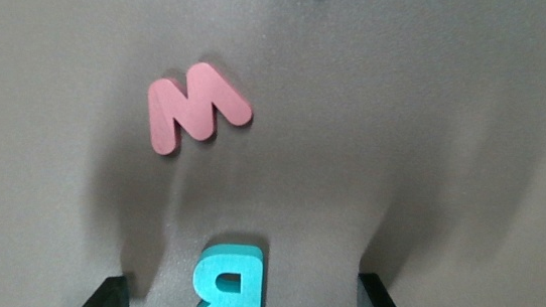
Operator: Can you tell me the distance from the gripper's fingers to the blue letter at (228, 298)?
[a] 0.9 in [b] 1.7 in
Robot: a
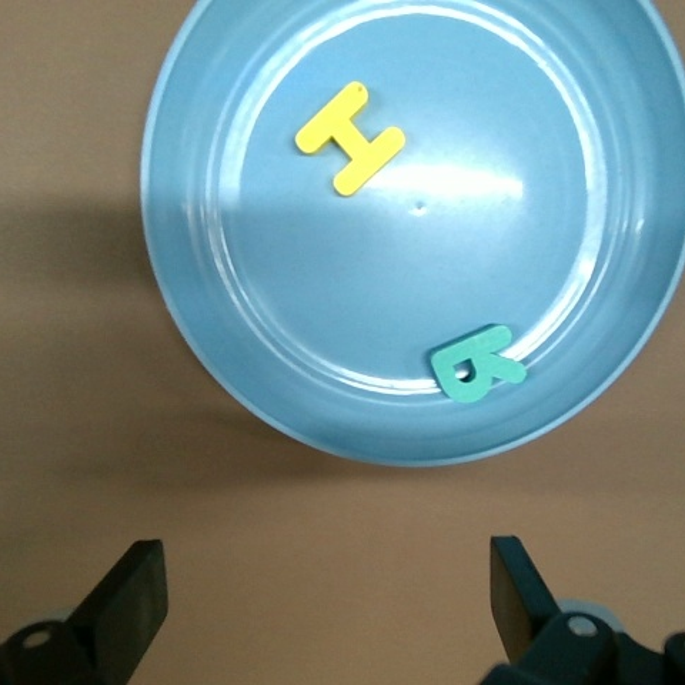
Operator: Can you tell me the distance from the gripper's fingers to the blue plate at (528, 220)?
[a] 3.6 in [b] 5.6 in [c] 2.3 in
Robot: b
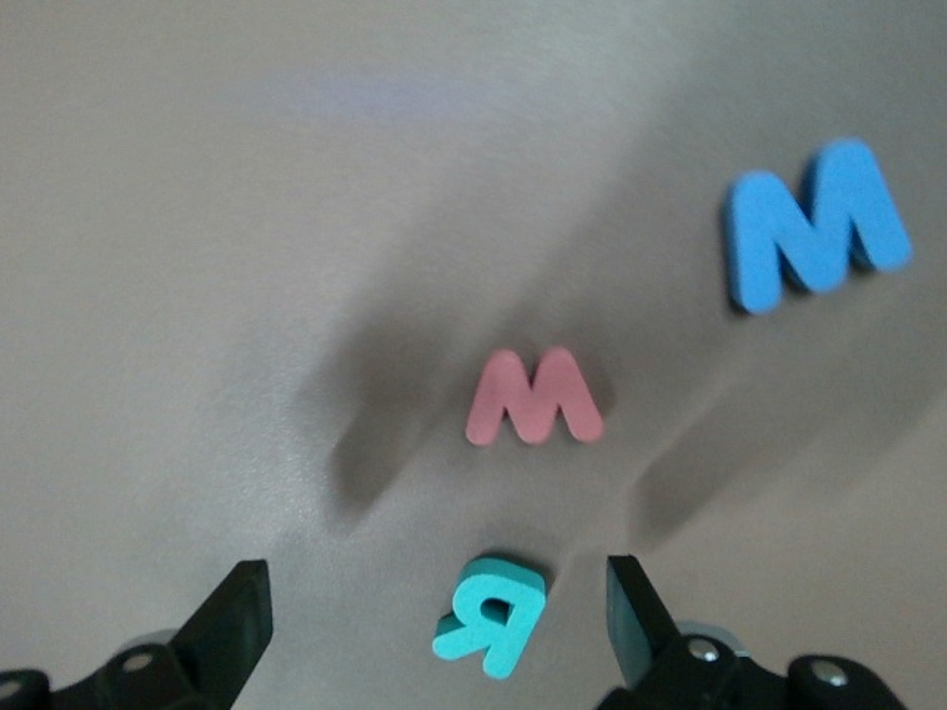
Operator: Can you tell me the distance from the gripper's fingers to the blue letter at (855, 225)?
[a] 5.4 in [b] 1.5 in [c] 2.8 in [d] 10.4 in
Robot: a
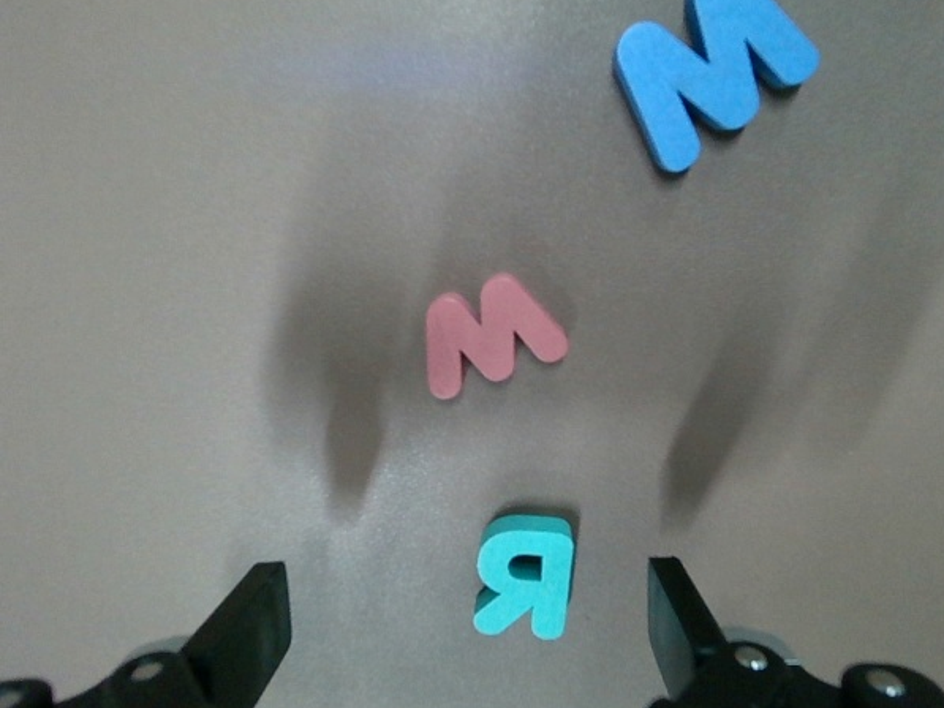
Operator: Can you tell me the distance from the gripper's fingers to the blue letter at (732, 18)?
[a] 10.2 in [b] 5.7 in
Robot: b
